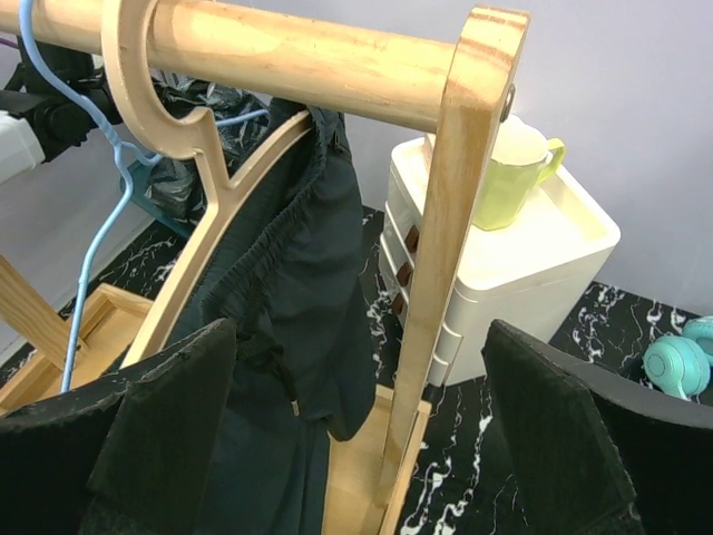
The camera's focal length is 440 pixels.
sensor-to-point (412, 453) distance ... 56.4cm
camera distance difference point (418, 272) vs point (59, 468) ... 12.0cm
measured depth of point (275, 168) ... 33.3cm
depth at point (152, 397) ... 9.2cm
